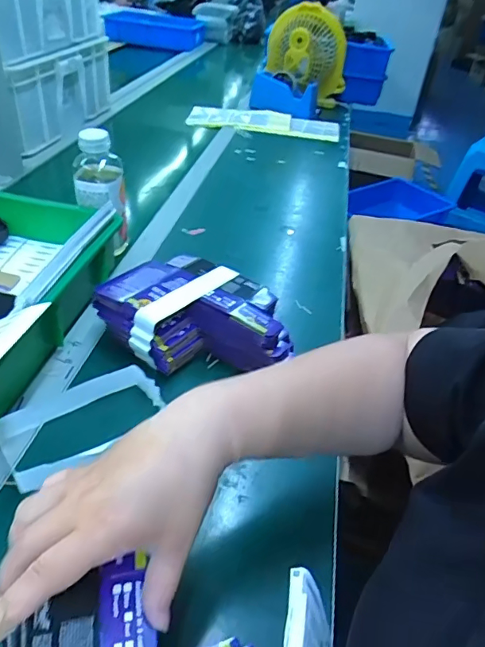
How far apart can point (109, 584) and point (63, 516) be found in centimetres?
6.5

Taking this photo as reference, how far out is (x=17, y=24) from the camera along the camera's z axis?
945mm

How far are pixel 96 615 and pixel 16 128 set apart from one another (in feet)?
3.10

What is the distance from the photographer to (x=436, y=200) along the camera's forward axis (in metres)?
1.91

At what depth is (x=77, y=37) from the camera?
3.728 feet

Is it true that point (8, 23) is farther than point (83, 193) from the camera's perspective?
Yes

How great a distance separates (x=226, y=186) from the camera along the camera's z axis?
0.90 metres

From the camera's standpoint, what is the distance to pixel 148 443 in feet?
0.97

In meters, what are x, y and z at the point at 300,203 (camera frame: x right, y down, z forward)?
(0.113, -0.234, 0.931)

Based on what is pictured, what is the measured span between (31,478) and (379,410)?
298mm

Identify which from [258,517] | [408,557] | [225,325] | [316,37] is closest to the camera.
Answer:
[408,557]

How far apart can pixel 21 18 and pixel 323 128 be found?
824mm

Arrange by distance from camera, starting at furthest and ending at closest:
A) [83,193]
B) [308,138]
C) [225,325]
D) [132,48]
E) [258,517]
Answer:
[132,48] → [308,138] → [83,193] → [225,325] → [258,517]

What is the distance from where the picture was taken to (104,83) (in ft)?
4.28

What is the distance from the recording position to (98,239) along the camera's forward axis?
60.5cm

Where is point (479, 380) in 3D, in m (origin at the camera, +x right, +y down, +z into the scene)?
(0.146, 0.035, 0.294)

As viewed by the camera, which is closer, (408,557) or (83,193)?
(408,557)

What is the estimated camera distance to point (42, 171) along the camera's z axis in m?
1.11

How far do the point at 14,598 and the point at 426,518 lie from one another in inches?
8.87

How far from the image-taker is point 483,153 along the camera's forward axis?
231.3 centimetres

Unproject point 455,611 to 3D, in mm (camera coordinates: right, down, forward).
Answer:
(104, 140, 231)

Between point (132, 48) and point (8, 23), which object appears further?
point (132, 48)

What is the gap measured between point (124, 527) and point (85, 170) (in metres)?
0.55
